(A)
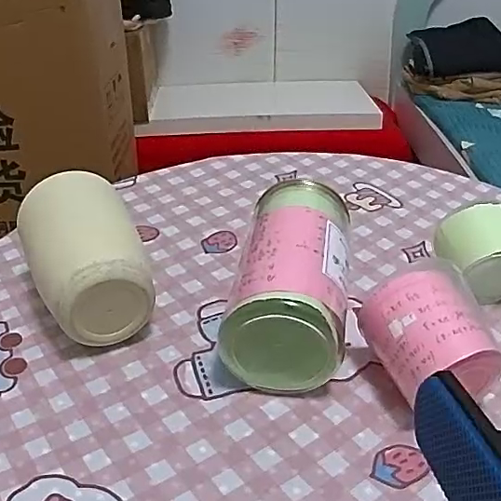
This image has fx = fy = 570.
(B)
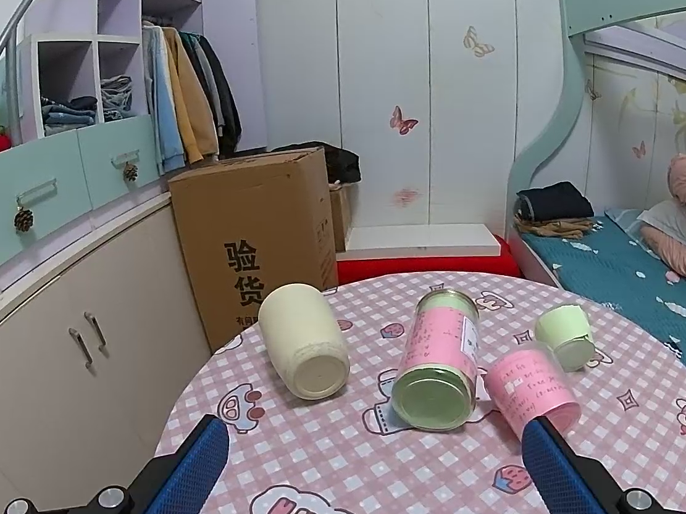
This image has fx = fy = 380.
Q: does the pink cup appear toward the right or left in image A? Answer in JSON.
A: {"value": "right"}
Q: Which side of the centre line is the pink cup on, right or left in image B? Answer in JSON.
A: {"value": "right"}
